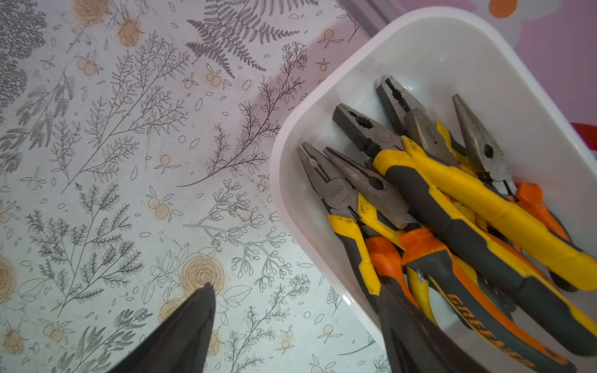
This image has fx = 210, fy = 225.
### If the left half of the photo were blacked out, could you still see the part of the white storage box at (440, 49)?
yes

### Reading the photo left to right like a line of English text, do you come to the white storage box at (440, 49) after or before the photo's centre?
after

